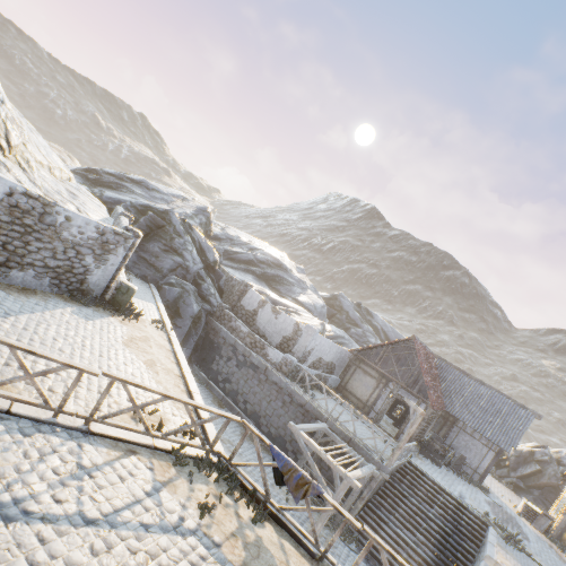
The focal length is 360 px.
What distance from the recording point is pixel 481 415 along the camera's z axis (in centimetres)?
2431

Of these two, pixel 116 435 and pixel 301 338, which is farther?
pixel 301 338

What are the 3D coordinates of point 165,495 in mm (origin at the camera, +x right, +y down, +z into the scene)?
(-2248, 4077, 6758)

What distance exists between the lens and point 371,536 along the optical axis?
7.28m

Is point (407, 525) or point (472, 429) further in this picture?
point (472, 429)

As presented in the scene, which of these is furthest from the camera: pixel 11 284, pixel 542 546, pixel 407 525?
pixel 542 546

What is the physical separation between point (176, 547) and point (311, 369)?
54.2 feet

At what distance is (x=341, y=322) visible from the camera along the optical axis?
138 ft

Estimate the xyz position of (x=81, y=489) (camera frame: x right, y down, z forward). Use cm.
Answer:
(-331, 342, 582)

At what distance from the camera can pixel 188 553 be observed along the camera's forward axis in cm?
584

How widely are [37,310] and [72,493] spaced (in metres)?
6.99

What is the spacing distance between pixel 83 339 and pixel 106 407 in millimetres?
3303

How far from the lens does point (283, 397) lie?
19616 millimetres

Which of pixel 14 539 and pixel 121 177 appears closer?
pixel 14 539

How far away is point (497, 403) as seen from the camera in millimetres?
24853

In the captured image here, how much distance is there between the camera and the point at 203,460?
27.2ft

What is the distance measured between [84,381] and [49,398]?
1929 millimetres

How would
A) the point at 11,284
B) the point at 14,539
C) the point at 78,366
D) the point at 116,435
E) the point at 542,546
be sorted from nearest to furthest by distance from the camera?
the point at 14,539, the point at 78,366, the point at 116,435, the point at 11,284, the point at 542,546

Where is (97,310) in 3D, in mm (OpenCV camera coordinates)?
(-6992, 1060, 13568)

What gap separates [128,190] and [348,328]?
86.3 ft

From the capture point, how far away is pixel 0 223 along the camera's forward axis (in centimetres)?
1035

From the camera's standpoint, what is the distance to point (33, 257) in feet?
37.8

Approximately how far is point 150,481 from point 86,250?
355 inches
